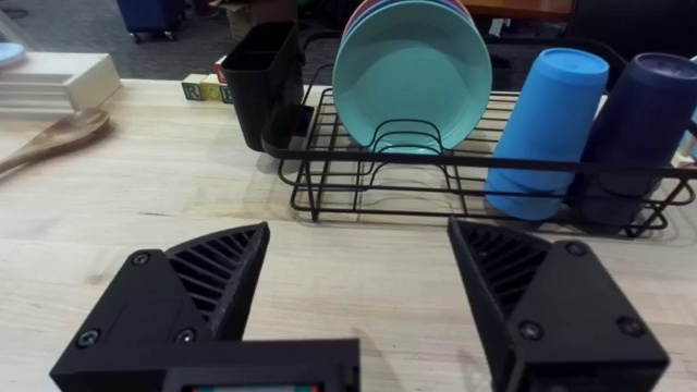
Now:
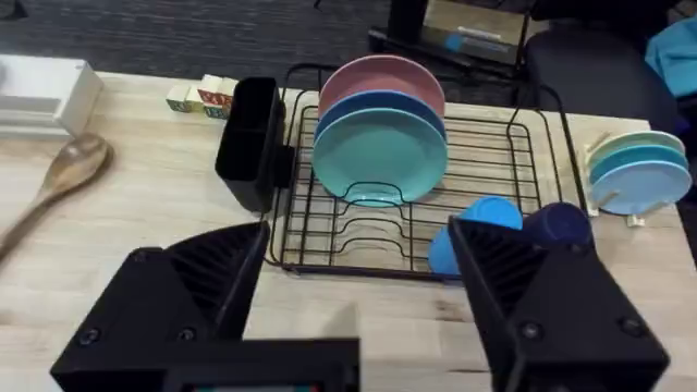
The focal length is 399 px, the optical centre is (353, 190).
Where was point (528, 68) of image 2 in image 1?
hidden
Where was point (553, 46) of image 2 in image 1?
hidden
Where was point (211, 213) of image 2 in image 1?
[211, 170]
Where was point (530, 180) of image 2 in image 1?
hidden
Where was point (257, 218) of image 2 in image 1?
[266, 172]
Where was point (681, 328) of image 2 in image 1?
out of view
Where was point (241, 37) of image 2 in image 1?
hidden
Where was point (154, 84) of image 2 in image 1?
[173, 84]
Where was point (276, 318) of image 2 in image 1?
[281, 264]
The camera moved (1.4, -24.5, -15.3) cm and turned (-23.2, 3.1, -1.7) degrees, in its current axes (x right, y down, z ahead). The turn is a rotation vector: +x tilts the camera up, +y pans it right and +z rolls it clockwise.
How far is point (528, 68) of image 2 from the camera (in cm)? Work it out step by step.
Match in image 1: hidden, so can't triangulate
Estimated depth ≈ 133.2 cm
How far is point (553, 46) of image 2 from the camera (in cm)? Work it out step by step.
Match in image 1: hidden, so can't triangulate
Estimated depth ≈ 132.6 cm
